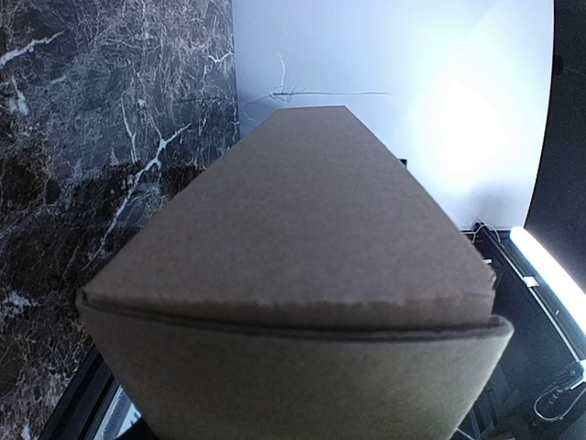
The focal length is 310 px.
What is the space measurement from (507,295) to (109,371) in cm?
90.7

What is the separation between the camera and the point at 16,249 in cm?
14.5

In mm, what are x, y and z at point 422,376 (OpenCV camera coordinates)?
(23, 26, 45)

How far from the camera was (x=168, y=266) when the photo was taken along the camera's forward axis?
0.05 metres

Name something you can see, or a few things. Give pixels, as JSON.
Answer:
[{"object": "box", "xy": [302, 247]}]

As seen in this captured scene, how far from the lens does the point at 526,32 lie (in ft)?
2.00

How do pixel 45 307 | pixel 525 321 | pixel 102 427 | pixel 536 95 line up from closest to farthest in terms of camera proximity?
pixel 45 307
pixel 102 427
pixel 525 321
pixel 536 95

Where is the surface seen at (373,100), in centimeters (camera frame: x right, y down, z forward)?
(22.8, -31.4, 75.4)

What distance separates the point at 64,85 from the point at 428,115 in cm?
81.9

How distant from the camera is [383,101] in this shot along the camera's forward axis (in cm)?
75.3

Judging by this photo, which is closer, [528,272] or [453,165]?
[528,272]

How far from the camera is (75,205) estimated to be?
0.21 metres

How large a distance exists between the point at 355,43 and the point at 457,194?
52.6cm

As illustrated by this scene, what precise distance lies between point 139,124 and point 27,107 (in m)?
0.15

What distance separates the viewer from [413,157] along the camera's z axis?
812 mm

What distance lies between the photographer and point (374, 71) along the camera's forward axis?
0.72m

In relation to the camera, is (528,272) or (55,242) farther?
(528,272)

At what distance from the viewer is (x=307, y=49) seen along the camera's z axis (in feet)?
2.32
